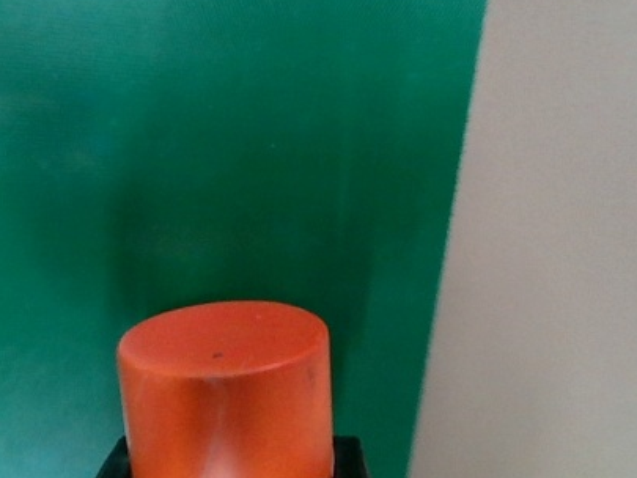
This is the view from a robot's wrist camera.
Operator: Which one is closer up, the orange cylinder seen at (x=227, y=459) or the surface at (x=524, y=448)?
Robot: the orange cylinder seen at (x=227, y=459)
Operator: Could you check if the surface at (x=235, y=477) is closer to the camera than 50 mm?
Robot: no
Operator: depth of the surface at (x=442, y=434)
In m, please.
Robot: ~0.289 m
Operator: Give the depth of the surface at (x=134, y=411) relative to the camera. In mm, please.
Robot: ~126 mm
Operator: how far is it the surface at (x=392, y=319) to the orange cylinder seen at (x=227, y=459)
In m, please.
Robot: ~0.076 m
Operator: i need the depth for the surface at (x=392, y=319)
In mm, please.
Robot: ~181 mm
